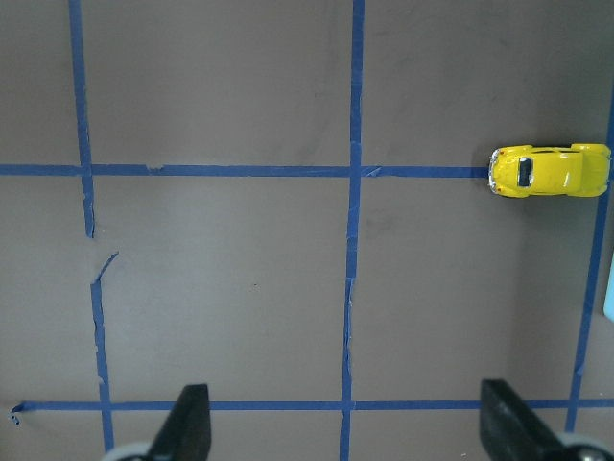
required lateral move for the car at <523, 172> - Right.
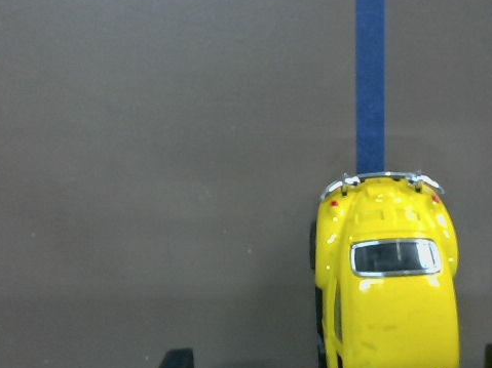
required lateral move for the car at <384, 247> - Right.
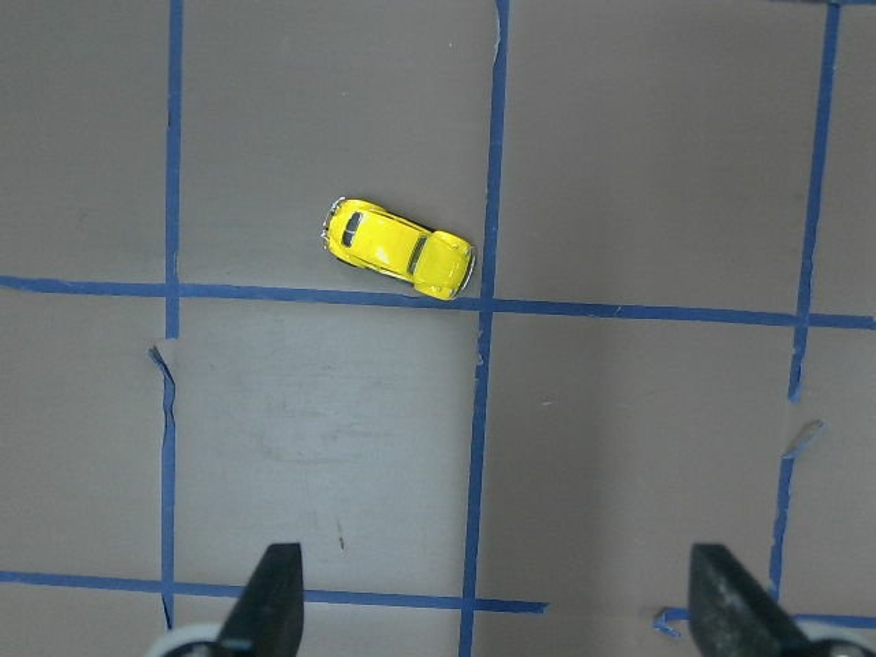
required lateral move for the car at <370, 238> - Left.
